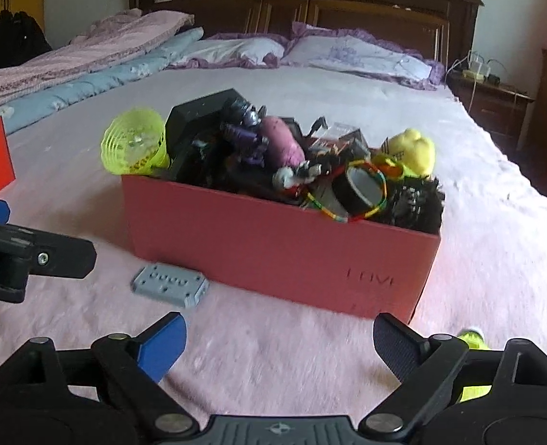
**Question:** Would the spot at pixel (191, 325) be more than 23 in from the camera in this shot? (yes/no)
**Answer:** no

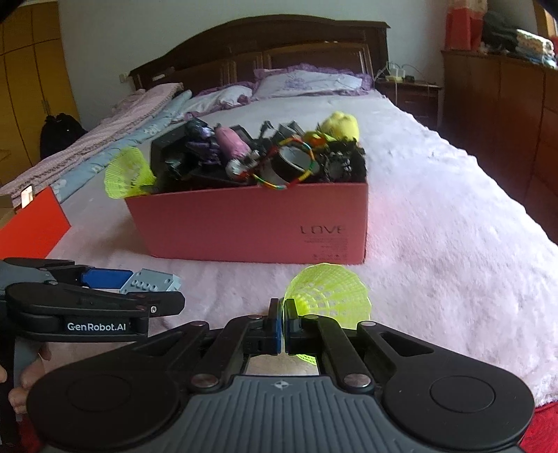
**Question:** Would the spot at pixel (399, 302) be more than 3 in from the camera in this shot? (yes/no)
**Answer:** yes

